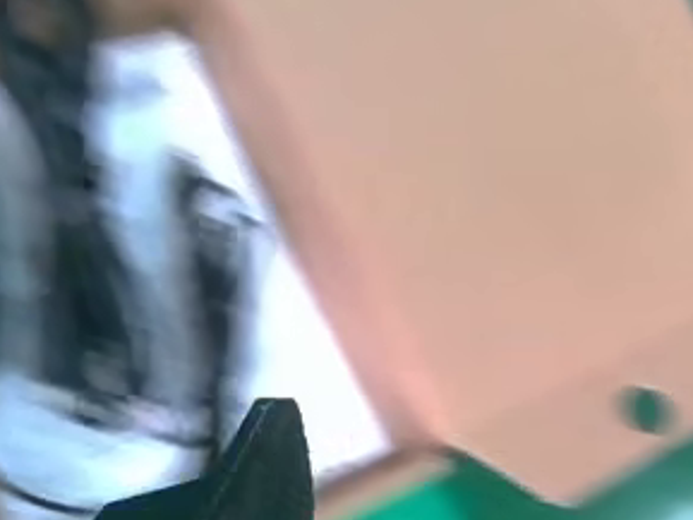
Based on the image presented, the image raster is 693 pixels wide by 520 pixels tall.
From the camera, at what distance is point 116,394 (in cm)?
43.9

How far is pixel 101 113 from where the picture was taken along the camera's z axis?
0.494 metres

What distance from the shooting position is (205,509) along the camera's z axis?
0.389 feet

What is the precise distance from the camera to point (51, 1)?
0.445 m

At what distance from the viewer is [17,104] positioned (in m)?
0.444

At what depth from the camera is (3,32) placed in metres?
0.441
